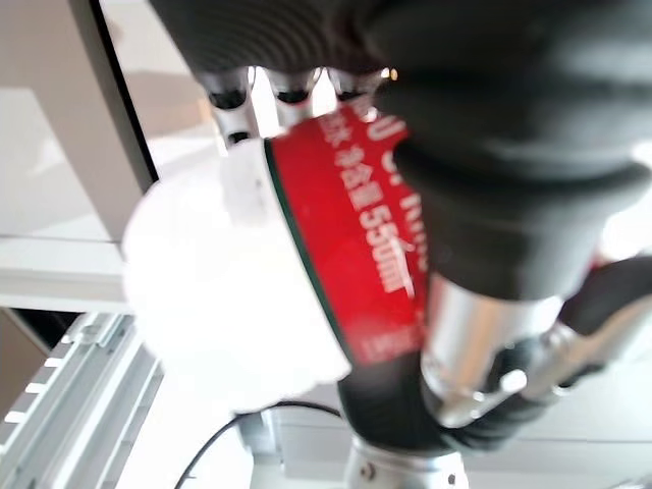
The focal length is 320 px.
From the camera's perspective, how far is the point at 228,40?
0.07 metres

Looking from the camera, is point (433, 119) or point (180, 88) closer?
point (433, 119)

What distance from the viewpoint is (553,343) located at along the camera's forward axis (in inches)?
3.51

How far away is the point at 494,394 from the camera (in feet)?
0.24

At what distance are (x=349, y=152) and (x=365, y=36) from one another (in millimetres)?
23

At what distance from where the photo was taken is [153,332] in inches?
3.31

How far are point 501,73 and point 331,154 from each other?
0.131 ft

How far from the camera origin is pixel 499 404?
10.9 centimetres

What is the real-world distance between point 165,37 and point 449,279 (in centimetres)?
20.7

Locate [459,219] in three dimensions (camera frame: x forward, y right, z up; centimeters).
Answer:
(5.4, 2.2, 0.7)

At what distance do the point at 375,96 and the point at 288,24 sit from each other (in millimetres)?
23

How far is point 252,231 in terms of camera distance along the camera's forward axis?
7.7cm

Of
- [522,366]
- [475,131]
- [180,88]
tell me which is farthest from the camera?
[180,88]

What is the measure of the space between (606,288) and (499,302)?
1.67 inches

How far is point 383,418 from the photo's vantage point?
0.432 feet

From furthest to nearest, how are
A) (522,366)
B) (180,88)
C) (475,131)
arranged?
(180,88) → (522,366) → (475,131)

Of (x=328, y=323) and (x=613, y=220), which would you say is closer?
(x=613, y=220)

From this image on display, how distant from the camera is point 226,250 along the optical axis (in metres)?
0.08

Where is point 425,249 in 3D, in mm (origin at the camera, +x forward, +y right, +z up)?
(69, 20, 3)

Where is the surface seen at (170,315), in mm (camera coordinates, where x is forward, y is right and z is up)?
(82, -42, -14)

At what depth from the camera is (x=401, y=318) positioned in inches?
3.17

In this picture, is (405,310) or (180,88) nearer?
(405,310)
